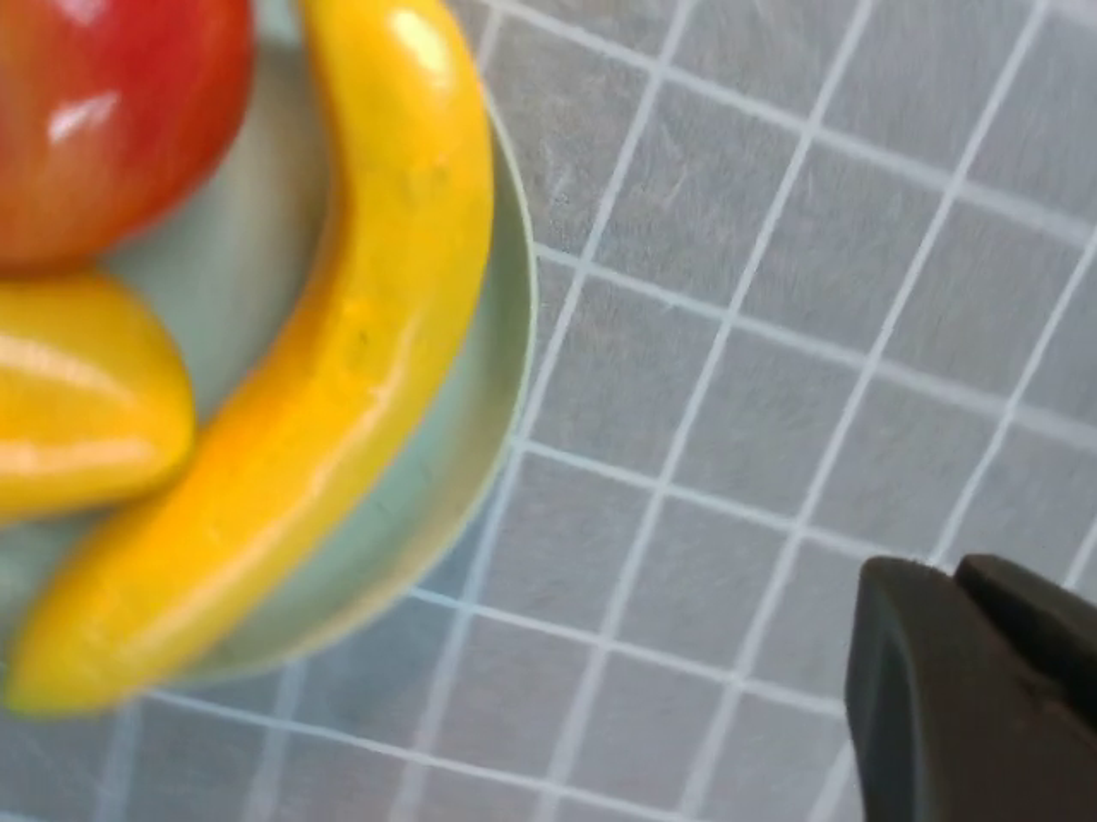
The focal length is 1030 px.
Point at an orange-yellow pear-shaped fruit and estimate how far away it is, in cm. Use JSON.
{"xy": [84, 401], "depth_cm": 22.7}
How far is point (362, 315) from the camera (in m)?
0.219
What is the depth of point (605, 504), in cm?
29.5
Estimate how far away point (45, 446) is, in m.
0.223
